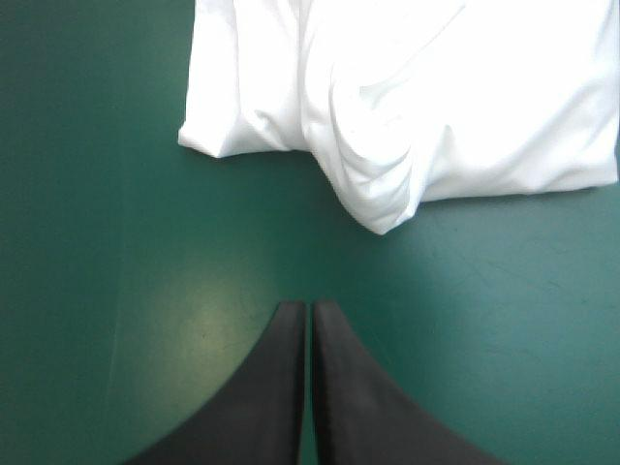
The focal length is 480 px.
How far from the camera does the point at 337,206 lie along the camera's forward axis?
307mm

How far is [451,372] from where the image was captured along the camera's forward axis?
0.283 meters

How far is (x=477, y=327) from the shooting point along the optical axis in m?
0.282

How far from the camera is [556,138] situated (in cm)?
26.0

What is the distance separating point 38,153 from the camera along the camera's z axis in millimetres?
356

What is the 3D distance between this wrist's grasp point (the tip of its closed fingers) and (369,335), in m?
0.184

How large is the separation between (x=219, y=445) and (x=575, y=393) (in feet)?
0.891

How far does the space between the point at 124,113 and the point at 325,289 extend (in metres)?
0.190

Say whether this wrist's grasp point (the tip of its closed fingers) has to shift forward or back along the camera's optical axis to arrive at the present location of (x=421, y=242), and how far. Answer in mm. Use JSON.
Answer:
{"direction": "forward", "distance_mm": 173}

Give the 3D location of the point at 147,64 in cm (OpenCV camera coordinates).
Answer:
(-11.3, -10.3, 34.5)

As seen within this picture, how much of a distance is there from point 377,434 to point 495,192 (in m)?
0.236

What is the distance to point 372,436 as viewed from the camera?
0.211ft

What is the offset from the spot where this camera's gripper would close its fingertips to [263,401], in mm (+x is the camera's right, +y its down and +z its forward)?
(-8, -2, -46)

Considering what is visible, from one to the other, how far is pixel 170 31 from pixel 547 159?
0.860 feet

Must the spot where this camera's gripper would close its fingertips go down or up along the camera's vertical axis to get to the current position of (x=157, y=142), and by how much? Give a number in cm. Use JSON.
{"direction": "up", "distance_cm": 7.8}

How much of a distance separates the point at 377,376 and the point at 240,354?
24.3cm

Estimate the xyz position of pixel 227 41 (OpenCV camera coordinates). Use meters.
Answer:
(-0.054, -0.115, 0.330)

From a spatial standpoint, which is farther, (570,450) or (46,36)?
(46,36)

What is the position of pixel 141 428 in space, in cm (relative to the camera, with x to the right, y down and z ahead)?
(-10.8, 14.5, 31.8)

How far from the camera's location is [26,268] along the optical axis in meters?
0.348

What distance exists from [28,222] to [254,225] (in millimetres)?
171

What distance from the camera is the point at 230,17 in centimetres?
33.1

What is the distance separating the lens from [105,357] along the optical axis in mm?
329
